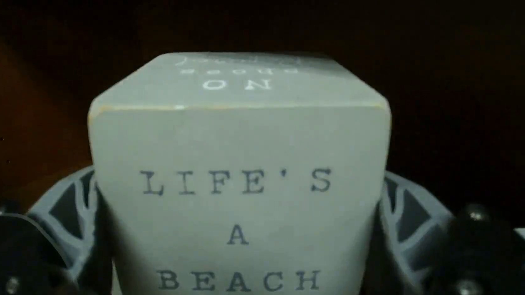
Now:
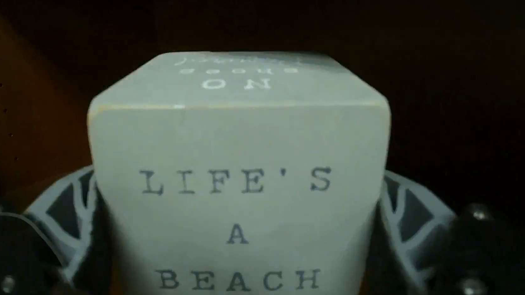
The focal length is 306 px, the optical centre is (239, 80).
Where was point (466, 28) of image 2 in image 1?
[423, 27]
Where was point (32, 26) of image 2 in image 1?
[19, 34]
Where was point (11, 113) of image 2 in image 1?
[1, 118]
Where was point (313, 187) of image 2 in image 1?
moved
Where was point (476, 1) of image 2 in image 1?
[432, 2]
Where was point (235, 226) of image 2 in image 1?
moved
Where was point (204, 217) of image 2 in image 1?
moved
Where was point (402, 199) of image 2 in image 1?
on the gripper
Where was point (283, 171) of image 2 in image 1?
moved
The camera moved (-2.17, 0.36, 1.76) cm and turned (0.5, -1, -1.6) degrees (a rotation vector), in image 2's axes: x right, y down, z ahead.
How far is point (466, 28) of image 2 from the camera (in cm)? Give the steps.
Match in image 1: (423, 27)
Lens distortion: too large to triangulate
Depth by eye ≈ 22.7 cm
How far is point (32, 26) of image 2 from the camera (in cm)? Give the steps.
Match in image 1: (19, 34)
Lens distortion: too large to triangulate
Depth by eye ≈ 37.4 cm
